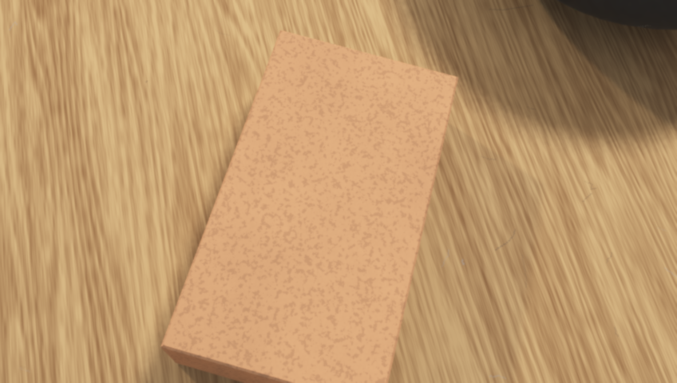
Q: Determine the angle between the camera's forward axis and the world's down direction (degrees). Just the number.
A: 24
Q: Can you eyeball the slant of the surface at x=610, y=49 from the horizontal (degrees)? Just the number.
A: 0
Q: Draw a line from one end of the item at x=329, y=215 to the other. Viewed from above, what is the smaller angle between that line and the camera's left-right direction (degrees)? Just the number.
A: 75
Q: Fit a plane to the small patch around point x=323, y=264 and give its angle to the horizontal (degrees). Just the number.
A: 0
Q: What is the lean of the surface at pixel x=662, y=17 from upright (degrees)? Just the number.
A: 17
